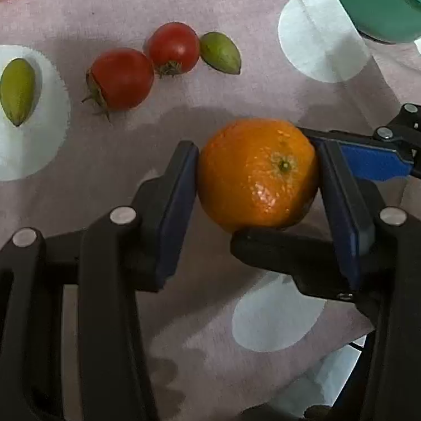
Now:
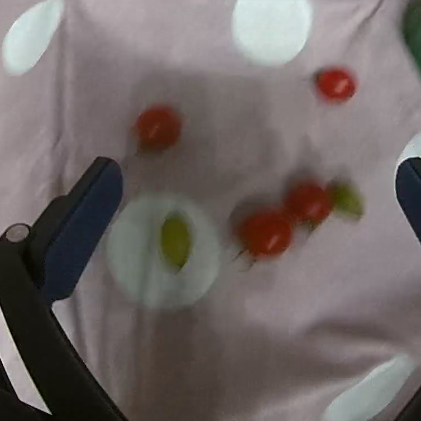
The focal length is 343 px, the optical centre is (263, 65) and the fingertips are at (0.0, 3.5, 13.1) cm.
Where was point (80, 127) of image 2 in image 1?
out of view
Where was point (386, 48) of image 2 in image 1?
out of view
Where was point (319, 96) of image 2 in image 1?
out of view
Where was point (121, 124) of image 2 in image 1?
out of view
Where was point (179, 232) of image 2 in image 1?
[23, 77]
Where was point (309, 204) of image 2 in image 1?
[172, 47]
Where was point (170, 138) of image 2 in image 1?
out of view
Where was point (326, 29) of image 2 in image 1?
out of view
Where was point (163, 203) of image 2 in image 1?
[11, 49]
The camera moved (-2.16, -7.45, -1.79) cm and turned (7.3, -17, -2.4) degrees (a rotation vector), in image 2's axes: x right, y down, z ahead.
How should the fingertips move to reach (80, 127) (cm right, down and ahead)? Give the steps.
Match in image 1: out of view, so can't triangulate
Depth by eye ≈ 17.9 cm
Right of the camera ≈ -10.8 cm
Down from the camera ≈ 3.6 cm
Offset = (right, down, depth) - fingertips = (-10.8, 3.6, 17.9) - (0.0, 3.5, 13.1) = (-10.8, 0.1, 4.8) cm
If I closed now, would that point be between the fingertips? no
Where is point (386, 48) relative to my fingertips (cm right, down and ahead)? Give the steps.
Match in image 1: out of view, so can't triangulate
Depth by eye ≈ 28.7 cm
Right of the camera ≈ 10.8 cm
Down from the camera ≈ -1.5 cm
Offset = (right, down, depth) - fingertips = (10.8, -1.5, 28.7) - (0.0, 3.5, 13.1) = (10.8, -5.0, 15.6) cm
If I closed now, would that point be between the fingertips? no
